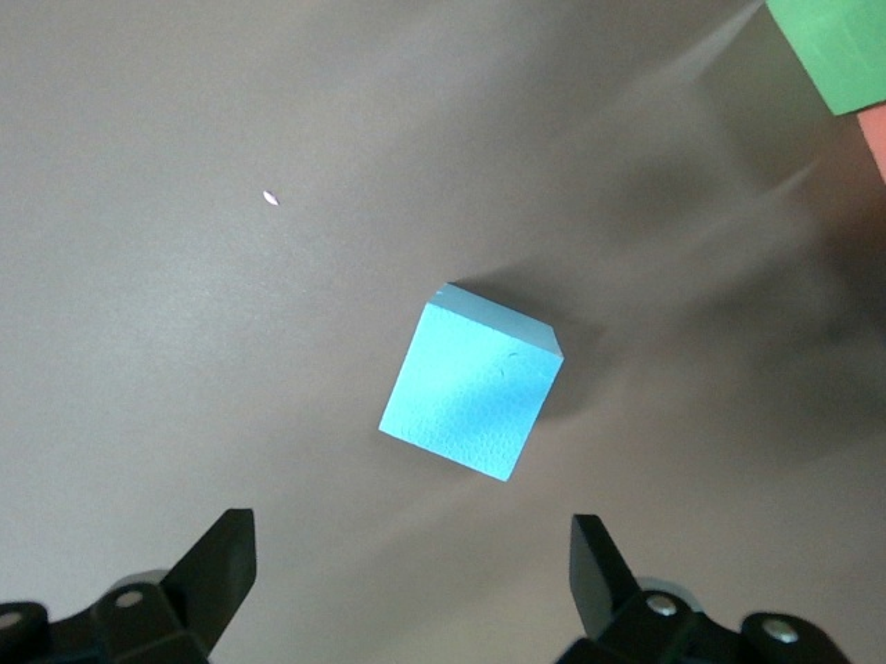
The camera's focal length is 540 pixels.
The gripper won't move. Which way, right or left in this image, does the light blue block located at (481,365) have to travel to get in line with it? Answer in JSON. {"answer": "left"}
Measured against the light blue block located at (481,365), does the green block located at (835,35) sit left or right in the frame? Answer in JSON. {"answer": "right"}
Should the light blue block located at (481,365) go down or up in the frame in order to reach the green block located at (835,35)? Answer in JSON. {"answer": "up"}
